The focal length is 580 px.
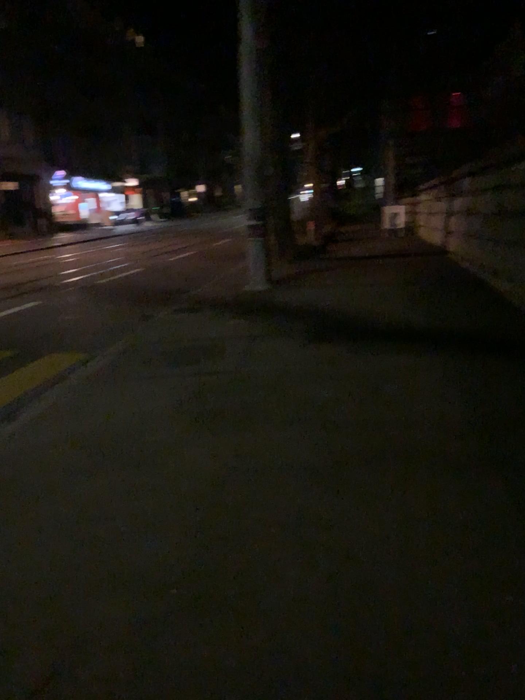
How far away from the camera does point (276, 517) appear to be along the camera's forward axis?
306 centimetres

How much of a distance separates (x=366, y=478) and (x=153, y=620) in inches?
60.4

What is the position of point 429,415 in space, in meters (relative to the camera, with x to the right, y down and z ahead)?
(1.24, 0.54, 4.31)

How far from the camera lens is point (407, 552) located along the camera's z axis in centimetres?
265

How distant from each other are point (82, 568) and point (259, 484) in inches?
44.2

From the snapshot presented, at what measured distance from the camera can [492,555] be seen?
2.60 m

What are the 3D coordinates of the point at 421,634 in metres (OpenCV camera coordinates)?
(0.59, 1.08, 2.15)

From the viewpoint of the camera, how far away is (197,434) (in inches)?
170

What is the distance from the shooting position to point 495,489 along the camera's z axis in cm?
318

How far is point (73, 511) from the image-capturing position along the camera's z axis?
332cm

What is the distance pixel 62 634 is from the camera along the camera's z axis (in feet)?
7.46

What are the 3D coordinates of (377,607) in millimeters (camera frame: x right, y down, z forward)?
(460, 1050, 2307)

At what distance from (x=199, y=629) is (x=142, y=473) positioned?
63.2 inches

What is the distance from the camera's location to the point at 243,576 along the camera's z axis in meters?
2.57

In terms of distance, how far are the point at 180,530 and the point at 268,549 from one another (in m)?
0.51

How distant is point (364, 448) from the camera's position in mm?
3816
